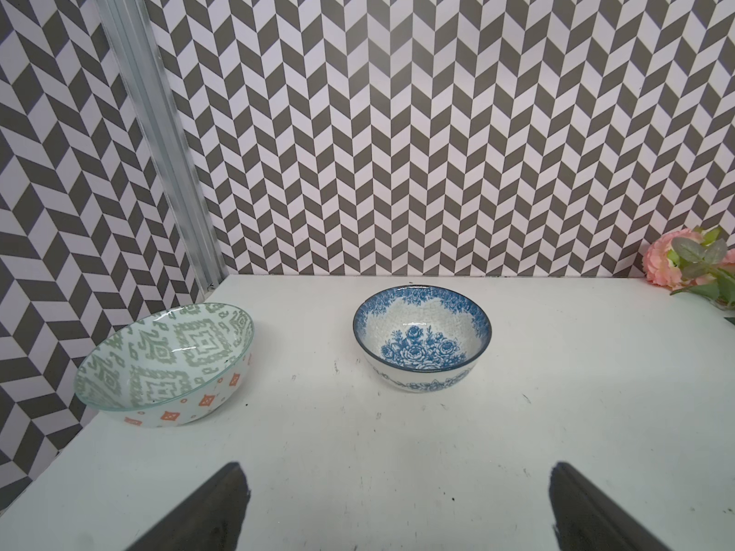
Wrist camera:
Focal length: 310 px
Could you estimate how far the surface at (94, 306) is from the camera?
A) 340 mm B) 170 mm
A

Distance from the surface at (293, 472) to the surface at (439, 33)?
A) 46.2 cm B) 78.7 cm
A

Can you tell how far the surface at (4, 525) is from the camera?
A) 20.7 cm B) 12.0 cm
A

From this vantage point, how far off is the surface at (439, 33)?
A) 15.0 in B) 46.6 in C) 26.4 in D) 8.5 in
A

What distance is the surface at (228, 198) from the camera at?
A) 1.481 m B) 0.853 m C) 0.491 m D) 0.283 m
C

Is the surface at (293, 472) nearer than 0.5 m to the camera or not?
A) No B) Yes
B

